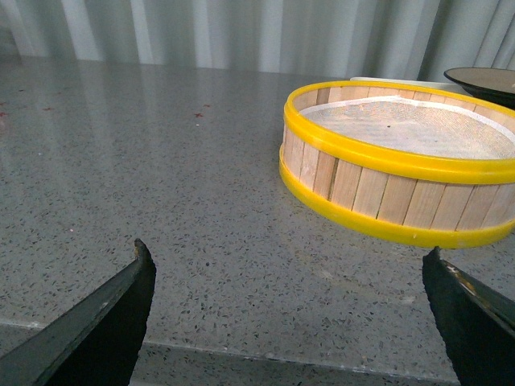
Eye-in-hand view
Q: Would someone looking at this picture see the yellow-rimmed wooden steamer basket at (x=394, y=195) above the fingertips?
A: yes
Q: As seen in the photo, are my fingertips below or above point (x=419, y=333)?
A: above
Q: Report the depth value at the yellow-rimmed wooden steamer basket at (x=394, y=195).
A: around 21.4 centimeters
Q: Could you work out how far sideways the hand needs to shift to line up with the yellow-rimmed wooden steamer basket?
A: right by 8.3 centimeters
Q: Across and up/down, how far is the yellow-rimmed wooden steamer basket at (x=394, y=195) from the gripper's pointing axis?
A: right by 8.3 centimeters, then down by 3.6 centimeters
